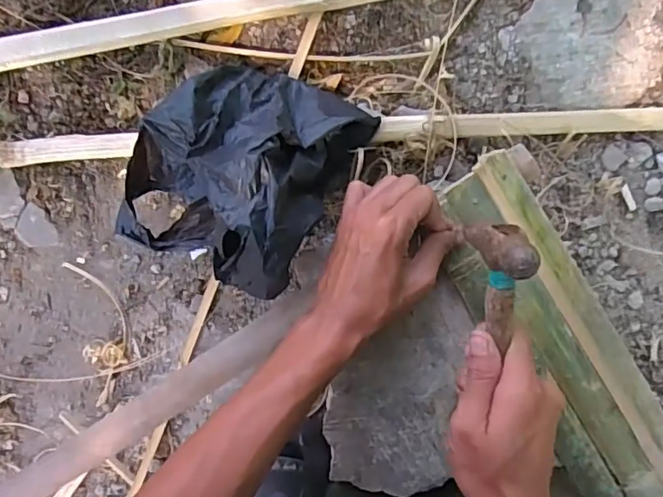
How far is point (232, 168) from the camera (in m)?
0.401
